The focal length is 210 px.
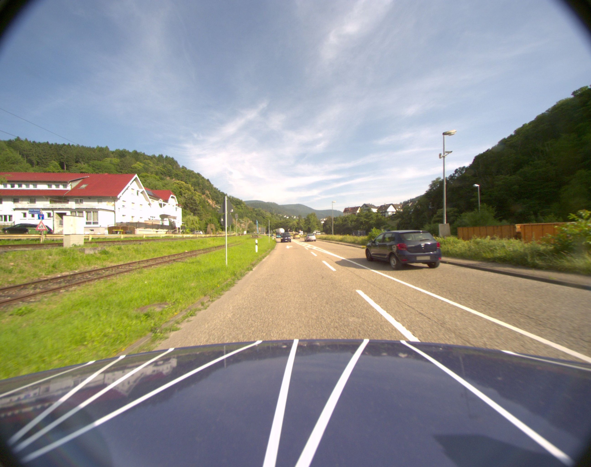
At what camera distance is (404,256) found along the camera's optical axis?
7161 mm

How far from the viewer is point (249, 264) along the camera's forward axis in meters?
10.9

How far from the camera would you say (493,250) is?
869 centimetres

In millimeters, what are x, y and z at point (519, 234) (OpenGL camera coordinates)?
(19551, 92, -18207)

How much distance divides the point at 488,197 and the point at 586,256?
9472 cm

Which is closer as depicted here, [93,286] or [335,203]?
[93,286]

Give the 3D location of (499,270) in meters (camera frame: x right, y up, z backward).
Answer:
(6.99, -1.20, -7.16)

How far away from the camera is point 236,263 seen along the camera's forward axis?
11.2m

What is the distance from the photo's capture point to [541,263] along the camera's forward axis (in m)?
6.80

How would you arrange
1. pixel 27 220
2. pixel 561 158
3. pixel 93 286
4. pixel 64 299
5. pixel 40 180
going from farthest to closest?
pixel 561 158 → pixel 40 180 → pixel 27 220 → pixel 93 286 → pixel 64 299

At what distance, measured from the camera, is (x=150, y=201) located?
44024mm

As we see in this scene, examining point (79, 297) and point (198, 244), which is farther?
point (198, 244)

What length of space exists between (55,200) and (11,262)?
37855 mm

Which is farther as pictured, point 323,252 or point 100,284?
point 323,252

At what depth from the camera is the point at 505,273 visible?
6.70 metres

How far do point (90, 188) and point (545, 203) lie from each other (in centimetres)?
11969

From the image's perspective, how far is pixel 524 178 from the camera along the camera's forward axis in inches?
2745

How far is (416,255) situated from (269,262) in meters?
8.15

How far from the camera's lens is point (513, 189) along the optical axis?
220 ft

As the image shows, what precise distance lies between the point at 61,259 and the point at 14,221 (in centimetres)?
4462

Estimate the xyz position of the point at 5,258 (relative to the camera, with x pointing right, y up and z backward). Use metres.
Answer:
(-11.23, -0.88, -8.00)

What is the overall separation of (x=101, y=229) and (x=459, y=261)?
44813 millimetres

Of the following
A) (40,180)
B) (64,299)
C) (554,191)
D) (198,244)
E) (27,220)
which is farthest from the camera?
(554,191)
